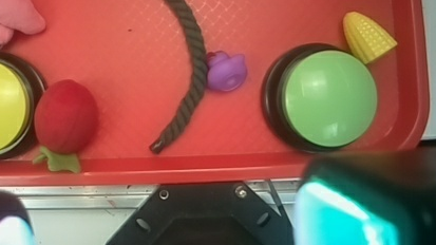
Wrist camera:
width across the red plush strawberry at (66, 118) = 4.4 cm.
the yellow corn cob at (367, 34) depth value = 25.9 cm.
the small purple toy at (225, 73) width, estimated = 3.0 cm.
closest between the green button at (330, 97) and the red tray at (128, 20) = The green button.
